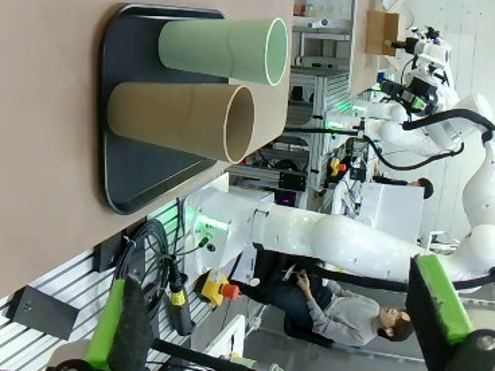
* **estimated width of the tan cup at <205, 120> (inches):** 2.9
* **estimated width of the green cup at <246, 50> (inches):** 2.8
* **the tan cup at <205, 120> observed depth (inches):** 19.6
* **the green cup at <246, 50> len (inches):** 6.8
